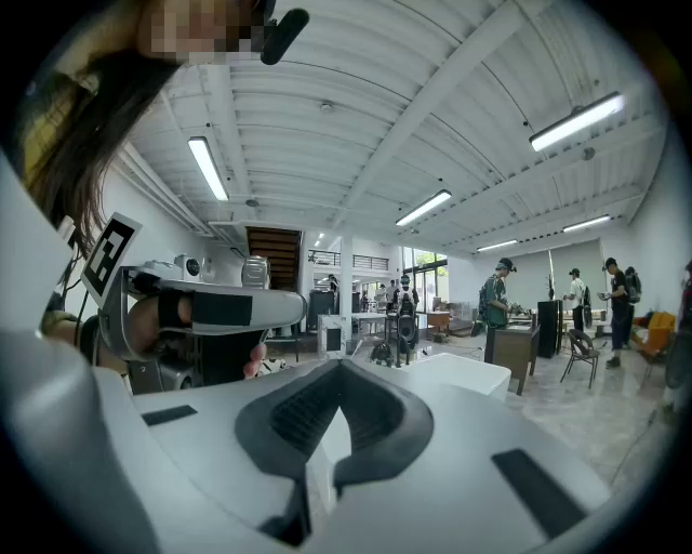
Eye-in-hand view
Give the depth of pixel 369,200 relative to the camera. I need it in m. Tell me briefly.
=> Around 2.69 metres.
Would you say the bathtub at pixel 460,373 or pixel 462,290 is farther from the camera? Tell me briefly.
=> Pixel 462,290.
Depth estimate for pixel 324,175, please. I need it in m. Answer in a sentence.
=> That's 2.09 metres.
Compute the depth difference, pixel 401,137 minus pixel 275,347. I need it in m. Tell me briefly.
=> Approximately -1.65 metres.
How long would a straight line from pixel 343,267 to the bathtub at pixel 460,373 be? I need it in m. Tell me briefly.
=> Looks like 2.80 metres.
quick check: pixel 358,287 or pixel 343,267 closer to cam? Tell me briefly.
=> Should be pixel 343,267.
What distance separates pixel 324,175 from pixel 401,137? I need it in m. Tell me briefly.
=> About 1.18 metres, straight-line.
